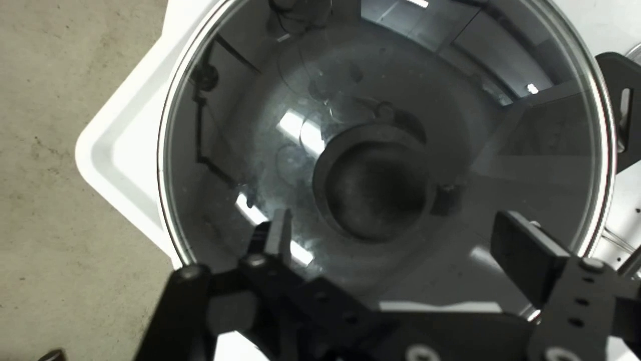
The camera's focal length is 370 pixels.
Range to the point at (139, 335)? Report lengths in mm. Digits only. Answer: 1135
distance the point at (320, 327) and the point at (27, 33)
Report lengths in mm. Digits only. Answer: 1328
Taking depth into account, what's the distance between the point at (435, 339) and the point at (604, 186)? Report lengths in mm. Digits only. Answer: 154
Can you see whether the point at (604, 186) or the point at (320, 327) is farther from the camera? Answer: point at (604, 186)
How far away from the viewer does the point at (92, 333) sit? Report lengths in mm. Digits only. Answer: 1141
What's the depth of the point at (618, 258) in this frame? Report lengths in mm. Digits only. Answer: 303
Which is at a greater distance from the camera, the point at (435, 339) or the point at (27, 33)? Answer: point at (27, 33)
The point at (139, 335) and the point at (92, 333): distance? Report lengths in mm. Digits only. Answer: 149
